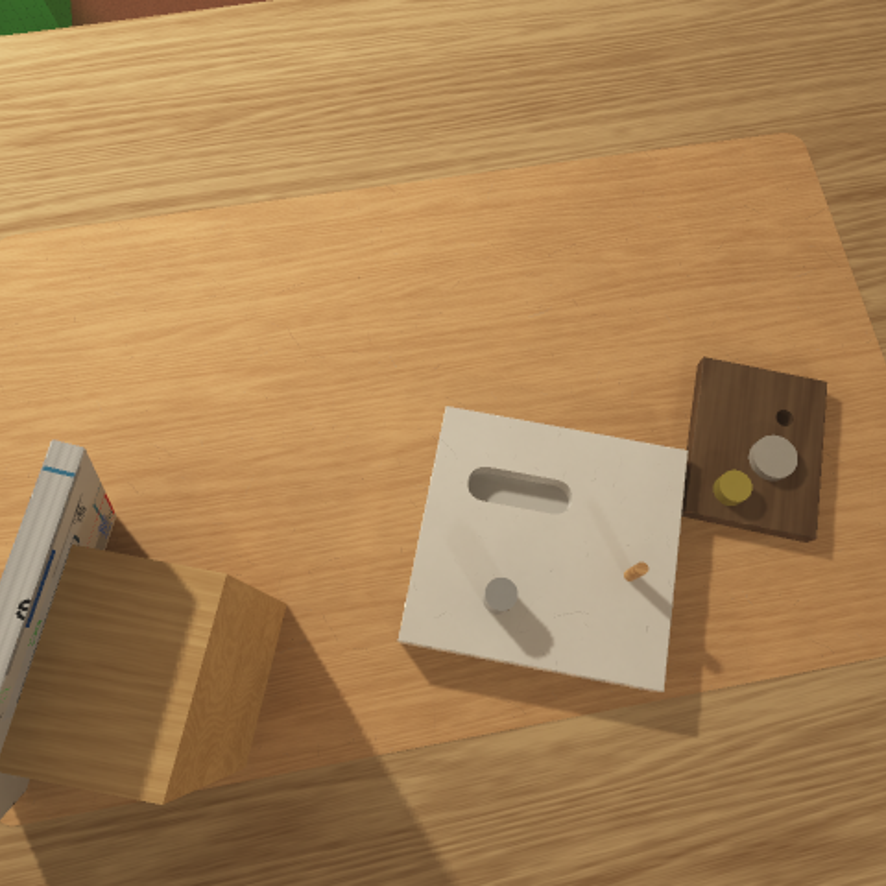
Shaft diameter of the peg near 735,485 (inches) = 0.7
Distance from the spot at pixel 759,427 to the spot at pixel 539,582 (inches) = 6.3
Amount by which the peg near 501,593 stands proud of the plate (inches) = 0.9
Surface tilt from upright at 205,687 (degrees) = 0
